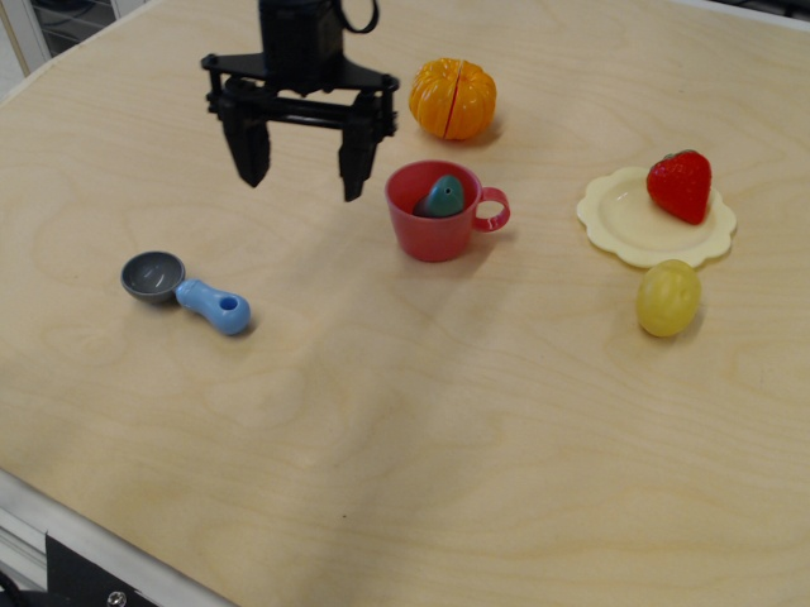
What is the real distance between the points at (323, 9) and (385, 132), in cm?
6.6
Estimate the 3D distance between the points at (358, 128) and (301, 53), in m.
0.044
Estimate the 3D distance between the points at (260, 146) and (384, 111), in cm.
7.9
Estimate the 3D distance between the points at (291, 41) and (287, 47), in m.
0.004
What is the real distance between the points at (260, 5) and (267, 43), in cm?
1.8
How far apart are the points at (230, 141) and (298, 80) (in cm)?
5.4
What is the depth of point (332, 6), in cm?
37.6
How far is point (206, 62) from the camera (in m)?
0.391
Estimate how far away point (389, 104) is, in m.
0.385
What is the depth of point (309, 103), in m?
0.400
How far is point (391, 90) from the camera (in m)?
0.377
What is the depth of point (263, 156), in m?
0.433
